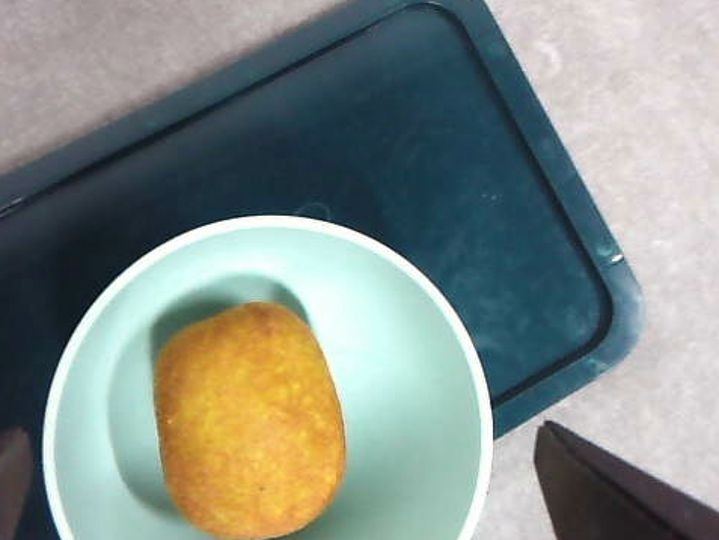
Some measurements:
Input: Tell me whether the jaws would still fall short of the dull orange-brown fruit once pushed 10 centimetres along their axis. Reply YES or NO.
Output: NO
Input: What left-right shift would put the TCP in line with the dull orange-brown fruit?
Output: 1.2 centimetres left
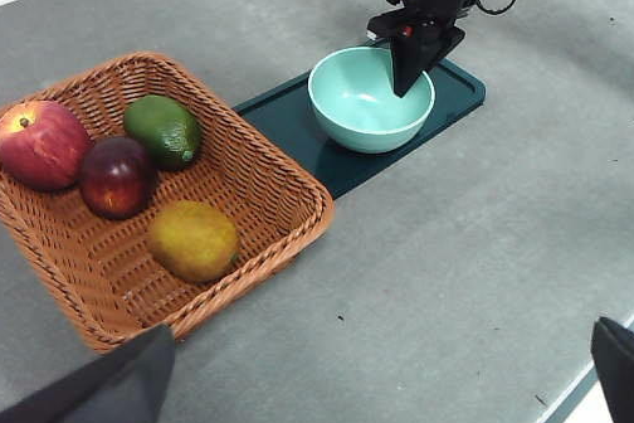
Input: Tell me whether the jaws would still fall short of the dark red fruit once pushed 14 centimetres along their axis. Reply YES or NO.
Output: YES
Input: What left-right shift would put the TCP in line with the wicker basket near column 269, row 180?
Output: 9.9 centimetres left
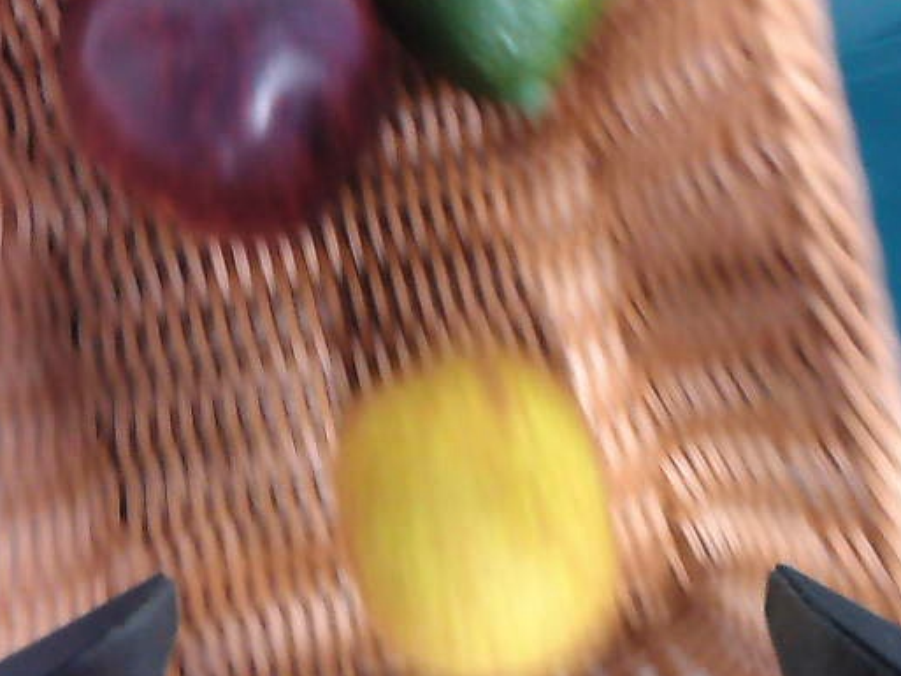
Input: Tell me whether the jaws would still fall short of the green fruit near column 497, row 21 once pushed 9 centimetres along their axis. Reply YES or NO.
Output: NO
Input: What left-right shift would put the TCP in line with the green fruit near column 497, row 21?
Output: 0.3 centimetres right
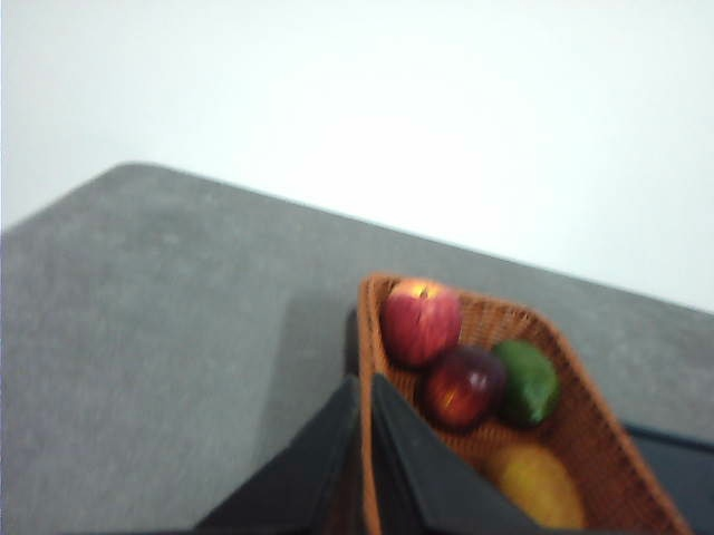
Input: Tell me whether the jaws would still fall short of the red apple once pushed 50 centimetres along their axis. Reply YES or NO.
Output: NO
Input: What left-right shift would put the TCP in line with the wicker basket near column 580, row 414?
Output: 16.5 centimetres right
